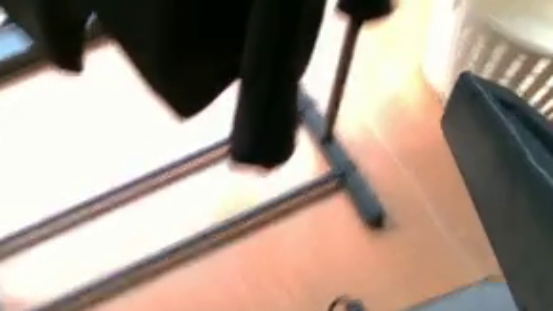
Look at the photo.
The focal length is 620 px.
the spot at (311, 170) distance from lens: 1.31 m
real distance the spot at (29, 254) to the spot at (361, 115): 0.75 m
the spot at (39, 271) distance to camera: 1.18 m
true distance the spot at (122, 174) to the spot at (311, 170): 0.39 m
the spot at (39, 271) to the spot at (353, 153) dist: 0.68 m
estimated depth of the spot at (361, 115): 1.37 m
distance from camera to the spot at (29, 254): 1.20 m
